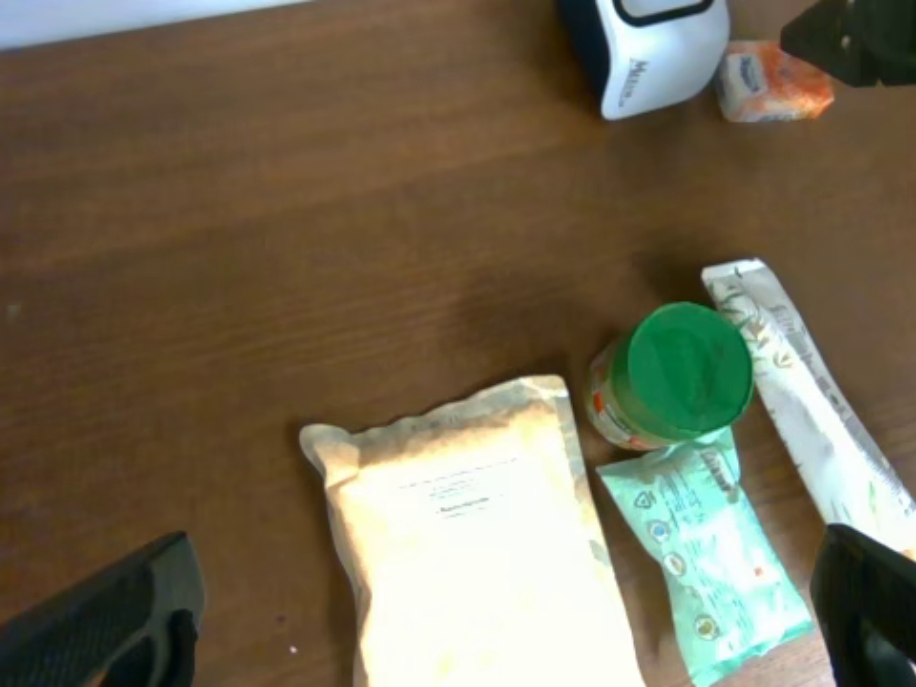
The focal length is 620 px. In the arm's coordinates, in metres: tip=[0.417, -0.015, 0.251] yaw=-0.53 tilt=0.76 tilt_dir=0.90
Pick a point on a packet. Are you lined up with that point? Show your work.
Packet: at (464, 521)
Where the gripper would land if it went straight down: (446, 541)
Gap right in the picture ≈ 0.008 m
Gap up in the picture ≈ 0.010 m
Picture right, in the arm's axes = (cos(yaw), sin(yaw)) = (cos(-0.53), sin(-0.53)) = (0.863, -0.506)
Picture up, in the arm's axes = (-sin(yaw), cos(yaw)) = (0.506, 0.863)
Move = gap right × picture right + gap up × picture up = 0.008 × (0.863, -0.506) + 0.010 × (0.506, 0.863) = (0.012, 0.005) m
Goal = tip + move = (0.417, -0.015) + (0.012, 0.005) = (0.429, -0.010) m
Length of the move = √(0.012² + 0.005²) = 0.013 m
Lined up (within 0.02 m)? 0.013 < 0.02, so yes
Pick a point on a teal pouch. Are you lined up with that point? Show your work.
Teal pouch: at (741, 613)
Where the gripper would land if it went straight down: (446, 541)
Gap right in the picture ≈ 0.154 m
Gap up in the picture ≈ -0.035 m
Picture right, in the arm's axes = (cos(yaw), sin(yaw)) = (cos(-0.53), sin(-0.53)) = (0.863, -0.506)
Picture up, in the arm's axes = (-sin(yaw), cos(yaw)) = (0.506, 0.863)
Move = gap right × picture right + gap up × picture up = 0.154 × (0.863, -0.506) + (-0.035) × (0.506, 0.863) = (0.115, -0.108) m
Goal = tip + move = (0.417, -0.015) + (0.115, -0.108) = (0.532, -0.123) m
Length of the move = √(0.115² + (-0.108)²) = 0.158 m
Lined up (within 0.02 m)? 0.158 ≥ 0.02, so no
